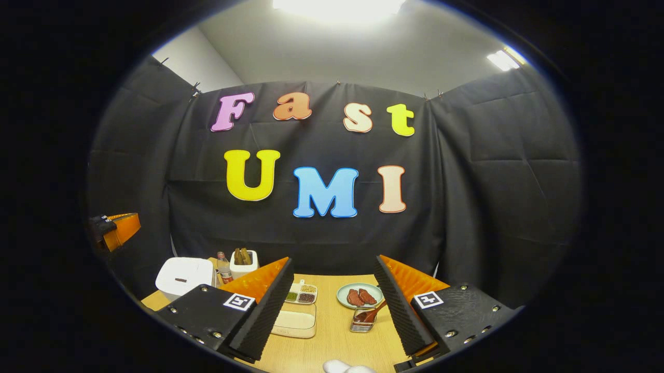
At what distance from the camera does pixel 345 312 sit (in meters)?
0.475

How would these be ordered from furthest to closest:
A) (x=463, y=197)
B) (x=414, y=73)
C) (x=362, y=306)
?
1. (x=414, y=73)
2. (x=463, y=197)
3. (x=362, y=306)

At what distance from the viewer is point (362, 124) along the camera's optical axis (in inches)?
36.73

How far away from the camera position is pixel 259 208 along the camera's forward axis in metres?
0.821

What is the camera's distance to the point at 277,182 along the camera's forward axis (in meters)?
0.843

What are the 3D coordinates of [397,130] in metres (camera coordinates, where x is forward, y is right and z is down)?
(0.963, 0.411, -0.439)

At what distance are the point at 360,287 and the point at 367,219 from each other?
41.7cm

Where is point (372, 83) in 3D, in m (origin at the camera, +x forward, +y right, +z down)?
(1.030, 0.303, -0.942)

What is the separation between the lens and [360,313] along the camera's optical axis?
0.391 meters

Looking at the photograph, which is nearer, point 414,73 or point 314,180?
point 314,180

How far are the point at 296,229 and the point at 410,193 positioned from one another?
0.692 m

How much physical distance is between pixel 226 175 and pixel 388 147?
950mm

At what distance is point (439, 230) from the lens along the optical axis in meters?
0.839

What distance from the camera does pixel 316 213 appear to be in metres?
0.870

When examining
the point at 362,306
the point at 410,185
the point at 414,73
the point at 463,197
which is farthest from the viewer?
the point at 414,73

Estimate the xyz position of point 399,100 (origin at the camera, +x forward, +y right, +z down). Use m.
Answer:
(0.989, 0.475, -0.739)

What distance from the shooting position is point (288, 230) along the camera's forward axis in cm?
84.3

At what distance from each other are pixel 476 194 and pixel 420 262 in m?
0.564

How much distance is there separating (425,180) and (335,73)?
2.213 metres

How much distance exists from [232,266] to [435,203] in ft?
3.676

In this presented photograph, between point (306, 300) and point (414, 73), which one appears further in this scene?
point (414, 73)

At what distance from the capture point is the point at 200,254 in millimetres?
738

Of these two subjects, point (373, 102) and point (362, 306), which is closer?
point (362, 306)
